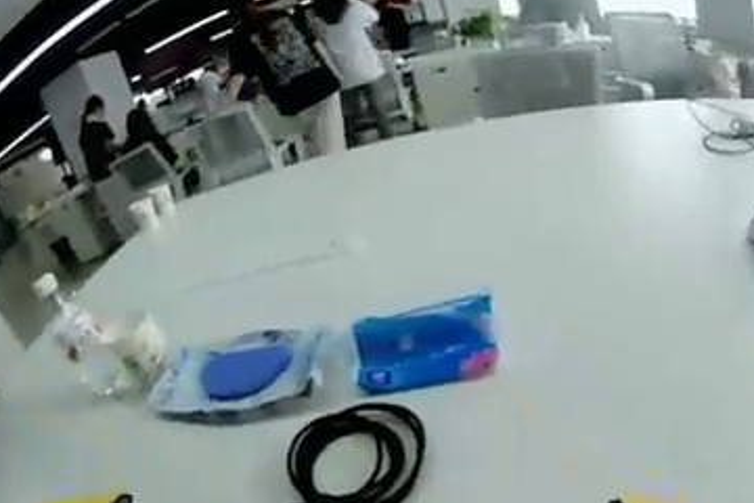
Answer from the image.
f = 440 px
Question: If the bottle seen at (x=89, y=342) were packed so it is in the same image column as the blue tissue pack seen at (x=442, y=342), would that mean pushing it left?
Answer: no

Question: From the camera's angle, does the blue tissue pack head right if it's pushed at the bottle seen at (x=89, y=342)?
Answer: no

